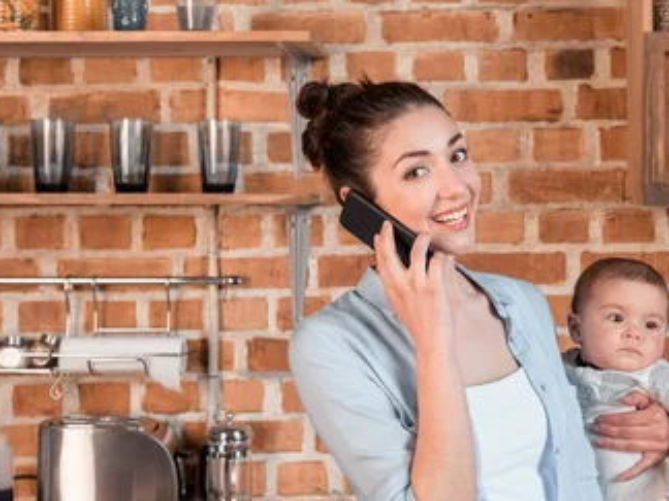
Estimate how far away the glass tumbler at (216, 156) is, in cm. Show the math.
Opposite edges: (218, 119), (218, 192)
Real size: about 13.7 cm
Size in the image = 192 - 119 = 73 px
Focal length: about 1370 px
Depth = focal length * real size / size in the image = 1370 * 13.7 / 73 = 257.1 cm
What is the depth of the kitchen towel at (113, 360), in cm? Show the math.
Opposite edges: (58, 346), (186, 363)
Real size: about 25.0 cm
Size in the image = sqrt((186 - 58)^2 + (363 - 346)^2) = 129 px
Depth = focal length * real size / size in the image = 1370 * 25.0 / 129 = 265.5 cm
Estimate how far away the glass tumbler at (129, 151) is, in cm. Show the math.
Opposite edges: (131, 117), (131, 192)
Real size: about 14.0 cm
Size in the image = 192 - 117 = 75 px
Depth = focal length * real size / size in the image = 1370 * 14.0 / 75 = 255.7 cm
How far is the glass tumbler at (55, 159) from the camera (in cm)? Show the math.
Opposite edges: (53, 117), (53, 192)
Real size: about 14.0 cm
Size in the image = 192 - 117 = 75 px
Depth = focal length * real size / size in the image = 1370 * 14.0 / 75 = 255.7 cm
